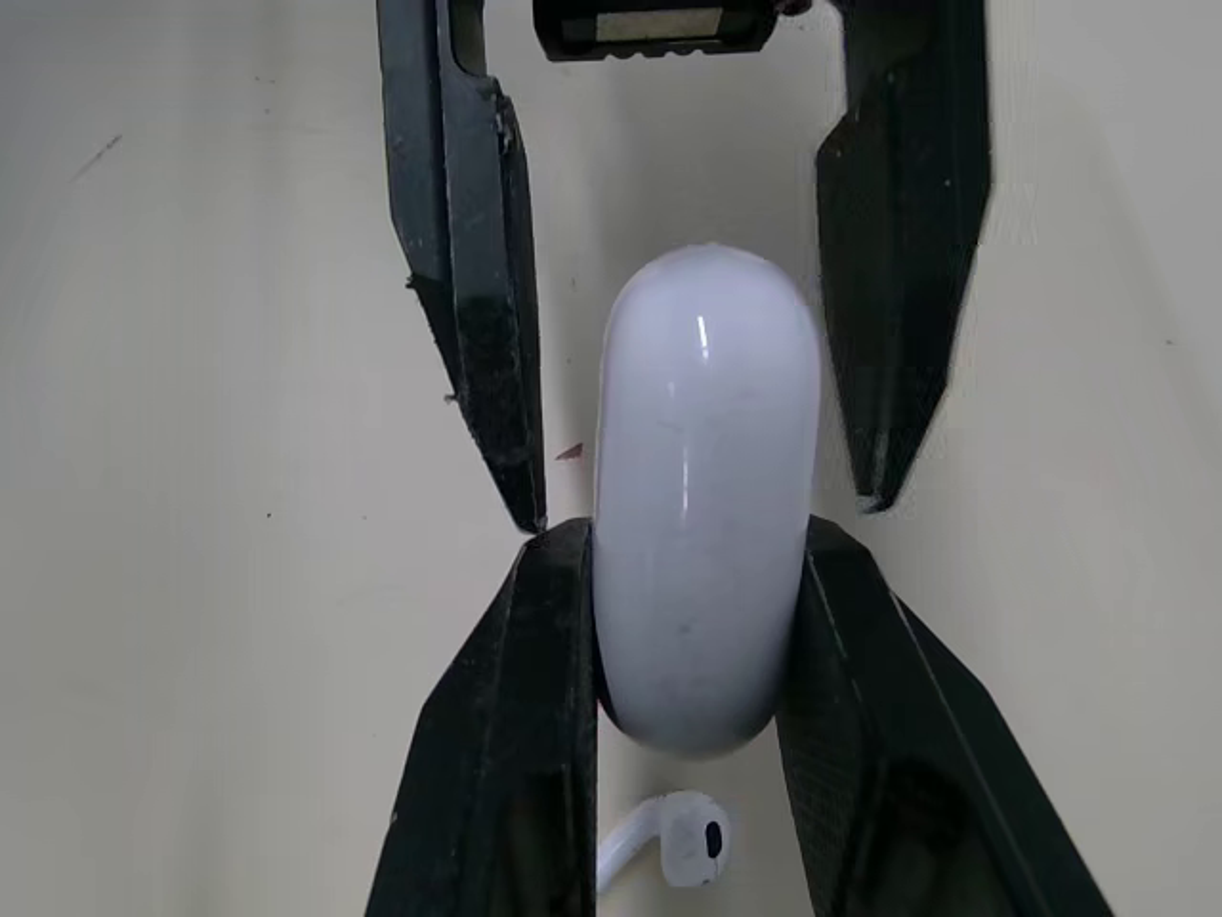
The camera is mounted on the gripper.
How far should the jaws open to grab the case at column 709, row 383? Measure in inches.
0.8 inches
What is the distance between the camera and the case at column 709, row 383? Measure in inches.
2.7 inches
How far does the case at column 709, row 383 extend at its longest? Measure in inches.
2.0 inches
